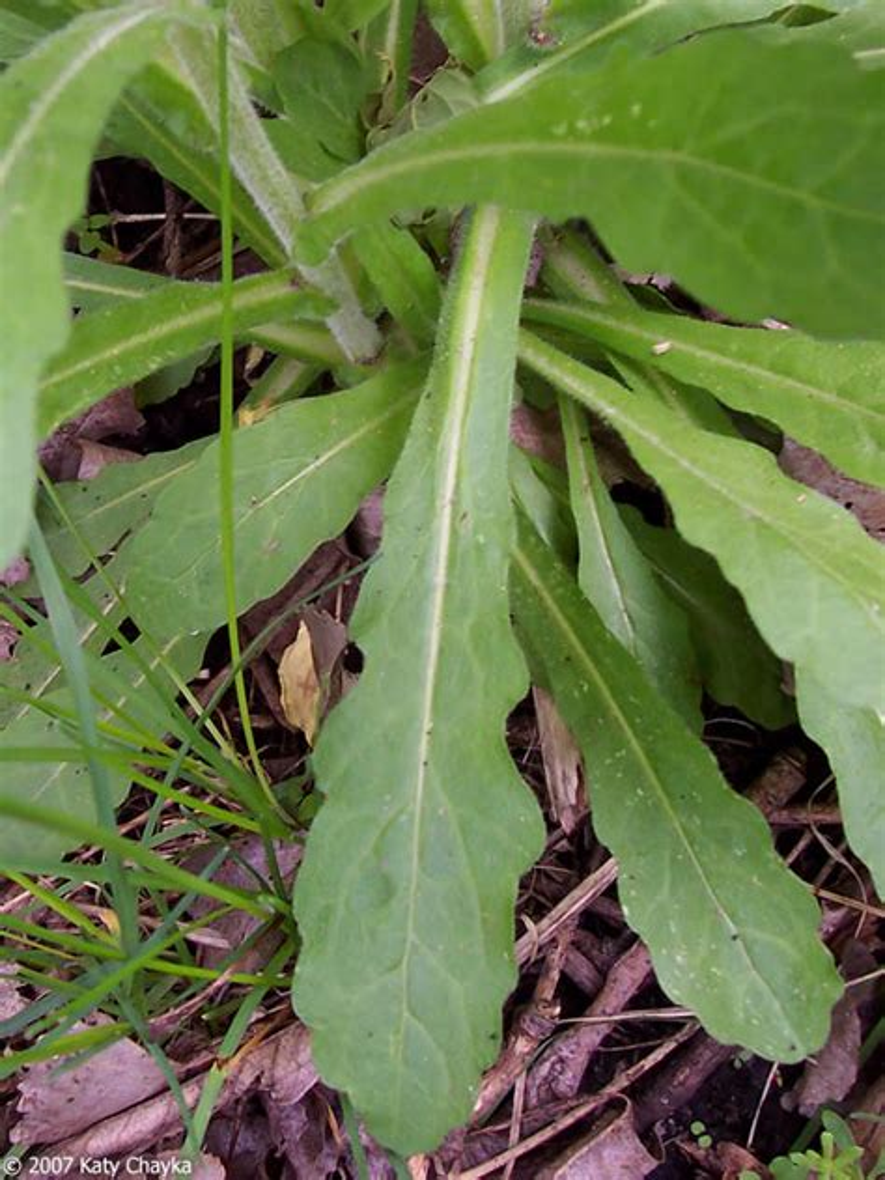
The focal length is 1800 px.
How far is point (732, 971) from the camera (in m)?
0.291
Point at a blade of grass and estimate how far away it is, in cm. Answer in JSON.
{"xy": [86, 723], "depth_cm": 27.5}
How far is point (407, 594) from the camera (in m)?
0.288
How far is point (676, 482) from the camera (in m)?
0.284
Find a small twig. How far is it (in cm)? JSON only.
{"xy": [581, 1108], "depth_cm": 32.3}
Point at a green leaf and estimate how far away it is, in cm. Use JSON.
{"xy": [430, 747], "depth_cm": 28.5}
